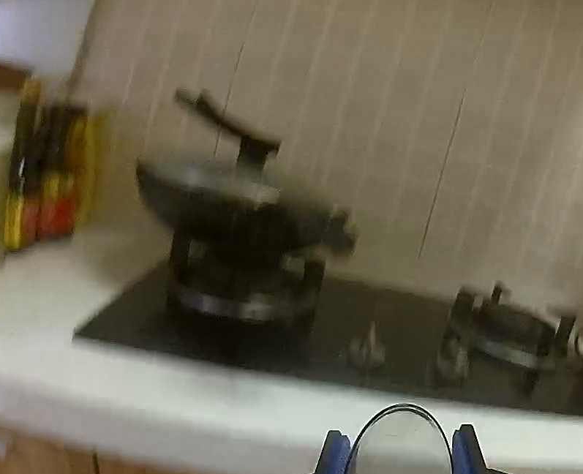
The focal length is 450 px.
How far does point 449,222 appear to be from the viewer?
88.3 centimetres

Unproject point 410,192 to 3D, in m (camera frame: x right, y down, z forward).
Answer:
(0.233, -0.093, 0.879)

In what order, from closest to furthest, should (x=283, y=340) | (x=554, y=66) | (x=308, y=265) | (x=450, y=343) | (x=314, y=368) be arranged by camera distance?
(x=314, y=368), (x=283, y=340), (x=450, y=343), (x=308, y=265), (x=554, y=66)

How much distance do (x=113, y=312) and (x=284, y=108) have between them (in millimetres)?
533

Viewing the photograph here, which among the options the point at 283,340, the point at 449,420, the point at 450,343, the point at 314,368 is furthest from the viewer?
the point at 450,343

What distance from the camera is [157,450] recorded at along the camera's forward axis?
1.098 ft

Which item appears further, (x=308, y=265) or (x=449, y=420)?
(x=308, y=265)

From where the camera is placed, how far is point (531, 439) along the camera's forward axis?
358 millimetres

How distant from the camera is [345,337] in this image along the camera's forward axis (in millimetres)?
536

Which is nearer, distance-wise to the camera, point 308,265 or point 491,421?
point 491,421

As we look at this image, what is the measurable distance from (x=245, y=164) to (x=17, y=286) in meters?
0.348

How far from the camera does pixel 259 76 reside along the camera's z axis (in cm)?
85.9

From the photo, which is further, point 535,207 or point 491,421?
point 535,207

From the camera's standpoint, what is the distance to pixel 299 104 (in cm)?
86.4

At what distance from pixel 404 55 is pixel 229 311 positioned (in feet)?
1.990

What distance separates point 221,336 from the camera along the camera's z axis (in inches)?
18.90

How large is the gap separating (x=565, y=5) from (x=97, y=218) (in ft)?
3.612

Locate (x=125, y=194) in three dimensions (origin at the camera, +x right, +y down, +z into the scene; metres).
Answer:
(-0.353, -0.100, 0.910)

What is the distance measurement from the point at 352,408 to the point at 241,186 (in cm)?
25.7

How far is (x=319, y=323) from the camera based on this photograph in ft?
1.857

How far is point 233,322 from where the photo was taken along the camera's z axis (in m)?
0.525

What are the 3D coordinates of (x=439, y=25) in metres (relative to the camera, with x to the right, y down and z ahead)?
(0.268, -0.443, 0.815)

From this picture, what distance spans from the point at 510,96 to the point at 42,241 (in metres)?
0.937
